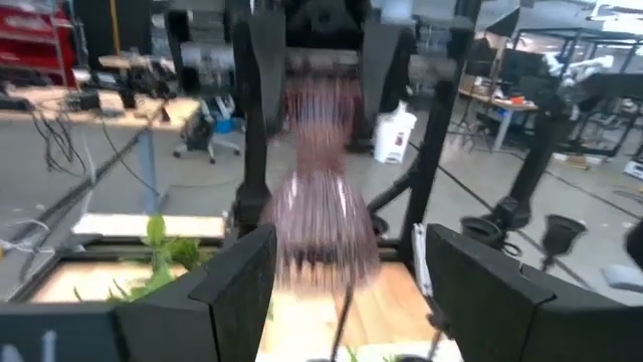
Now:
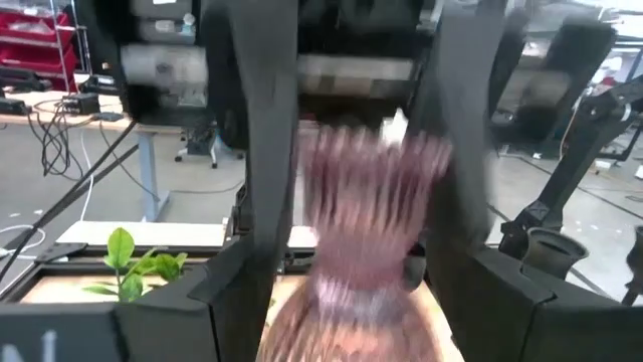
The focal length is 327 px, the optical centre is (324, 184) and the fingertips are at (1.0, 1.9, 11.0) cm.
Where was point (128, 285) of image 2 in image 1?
[160, 265]
